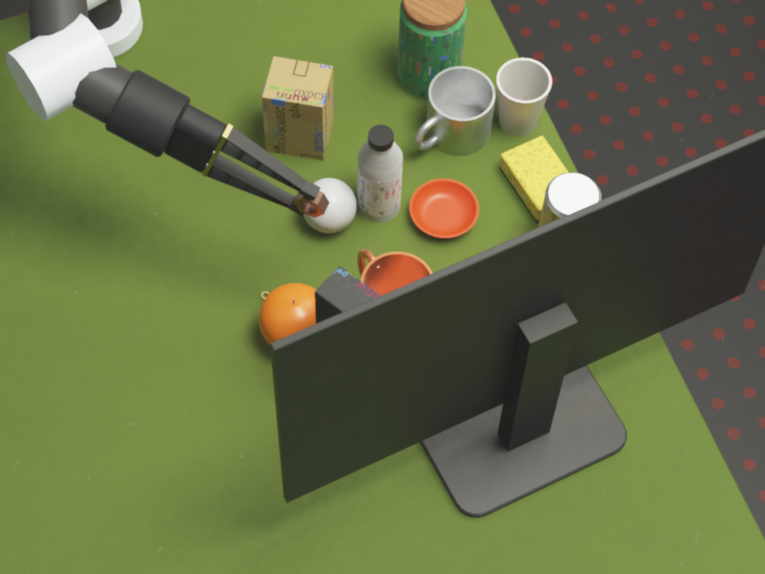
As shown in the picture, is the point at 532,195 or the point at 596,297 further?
the point at 532,195

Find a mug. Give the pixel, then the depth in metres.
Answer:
(458, 112), 2.139 metres

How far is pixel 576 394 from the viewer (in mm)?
1940

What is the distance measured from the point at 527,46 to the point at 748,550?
1419 mm

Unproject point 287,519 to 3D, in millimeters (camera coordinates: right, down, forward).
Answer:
(-107, 260, 1869)

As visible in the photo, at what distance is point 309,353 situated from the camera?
1.511 m

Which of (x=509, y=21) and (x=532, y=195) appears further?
(x=509, y=21)

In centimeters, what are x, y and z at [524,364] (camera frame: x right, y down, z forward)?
(14.6, 7.9, 171.2)

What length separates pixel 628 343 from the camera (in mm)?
1878

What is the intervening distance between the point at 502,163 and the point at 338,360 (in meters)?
0.606

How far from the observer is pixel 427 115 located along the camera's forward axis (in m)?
2.096

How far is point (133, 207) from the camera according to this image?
6.777 ft

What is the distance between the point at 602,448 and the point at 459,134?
437 millimetres

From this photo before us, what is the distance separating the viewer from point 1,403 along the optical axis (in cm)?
193.2

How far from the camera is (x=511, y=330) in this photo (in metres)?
1.689

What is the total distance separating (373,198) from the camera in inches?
79.29

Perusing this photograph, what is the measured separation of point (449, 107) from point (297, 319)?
399 millimetres

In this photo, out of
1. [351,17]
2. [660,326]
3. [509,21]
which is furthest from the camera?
[509,21]

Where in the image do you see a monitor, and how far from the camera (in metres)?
[518,339], 1.699 metres
